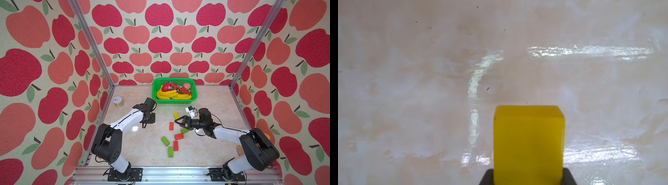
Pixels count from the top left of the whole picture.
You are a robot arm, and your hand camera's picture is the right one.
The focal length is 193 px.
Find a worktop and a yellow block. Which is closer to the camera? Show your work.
Worktop: at (589, 50), depth ≈ 15.8 cm
Yellow block: at (528, 138), depth ≈ 8.1 cm
Compare the depths: 8.1 < 15.8
Answer: yellow block
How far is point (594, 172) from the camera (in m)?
0.172
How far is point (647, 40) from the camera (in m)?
0.159
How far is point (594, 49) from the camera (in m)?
0.158
